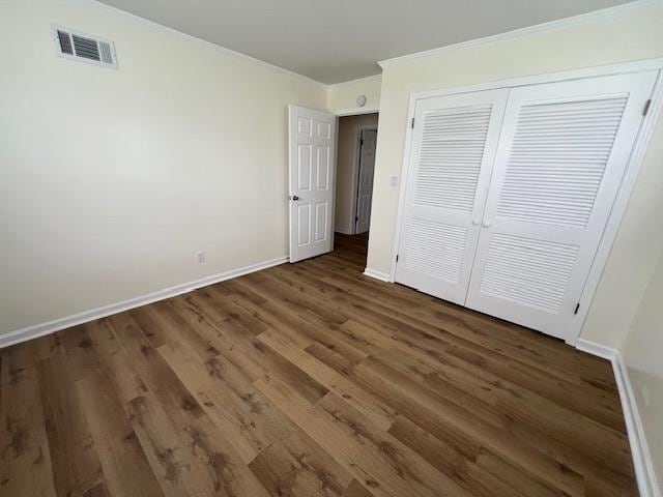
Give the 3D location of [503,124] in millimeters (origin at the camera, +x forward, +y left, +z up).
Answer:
(2189, -1437, 1032)

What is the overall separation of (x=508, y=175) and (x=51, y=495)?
3319 millimetres

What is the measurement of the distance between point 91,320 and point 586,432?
3.56 meters

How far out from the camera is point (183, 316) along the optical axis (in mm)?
2367

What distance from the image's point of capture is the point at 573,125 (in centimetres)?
192

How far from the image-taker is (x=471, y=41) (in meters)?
2.23

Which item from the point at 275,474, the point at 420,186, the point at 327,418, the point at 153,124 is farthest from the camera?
the point at 420,186

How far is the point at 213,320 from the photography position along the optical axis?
7.63ft

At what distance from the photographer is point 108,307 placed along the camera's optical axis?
234 centimetres

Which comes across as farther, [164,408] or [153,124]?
[153,124]

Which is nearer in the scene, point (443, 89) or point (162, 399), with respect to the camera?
point (162, 399)

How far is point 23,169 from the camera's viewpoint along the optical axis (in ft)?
5.98

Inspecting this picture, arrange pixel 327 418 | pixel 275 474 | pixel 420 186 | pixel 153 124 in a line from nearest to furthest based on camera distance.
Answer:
pixel 275 474, pixel 327 418, pixel 153 124, pixel 420 186

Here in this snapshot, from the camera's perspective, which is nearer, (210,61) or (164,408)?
(164,408)

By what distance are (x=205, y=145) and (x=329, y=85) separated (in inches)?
80.4

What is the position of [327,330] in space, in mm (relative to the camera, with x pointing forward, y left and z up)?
(2236, 31, -701)

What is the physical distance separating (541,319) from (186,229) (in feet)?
11.3

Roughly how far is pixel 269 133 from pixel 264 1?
1.43 m

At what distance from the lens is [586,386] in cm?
175

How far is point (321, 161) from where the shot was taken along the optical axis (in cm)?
367

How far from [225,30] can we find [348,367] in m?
2.92

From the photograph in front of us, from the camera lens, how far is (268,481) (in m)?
1.15

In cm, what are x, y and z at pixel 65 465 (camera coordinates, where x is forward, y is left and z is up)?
(119, 120, -98)
